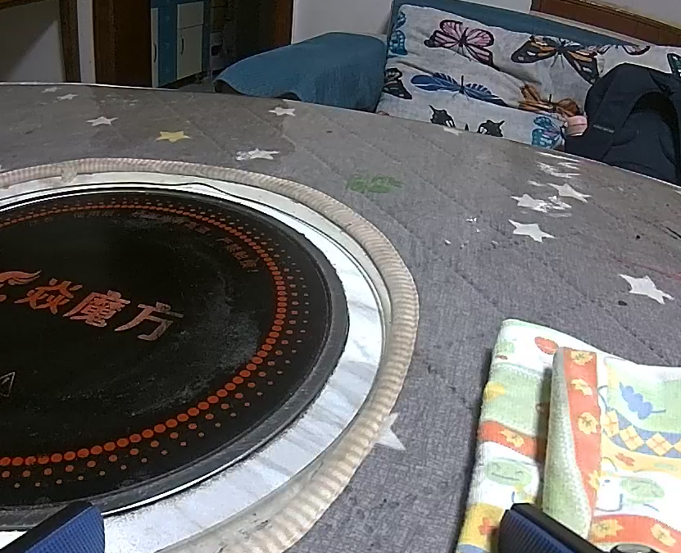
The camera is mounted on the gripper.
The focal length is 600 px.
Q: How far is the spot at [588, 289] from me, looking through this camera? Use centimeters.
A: Close to 27.5 cm.
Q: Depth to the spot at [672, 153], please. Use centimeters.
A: Roughly 124.3 cm from the viewpoint.
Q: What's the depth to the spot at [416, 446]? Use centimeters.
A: Close to 17.9 cm.
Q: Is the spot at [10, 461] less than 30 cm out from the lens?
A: Yes
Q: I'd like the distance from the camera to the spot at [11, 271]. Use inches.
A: Depth: 9.9 in.
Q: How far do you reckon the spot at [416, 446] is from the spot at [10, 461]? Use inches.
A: Somewhere around 4.9 in.
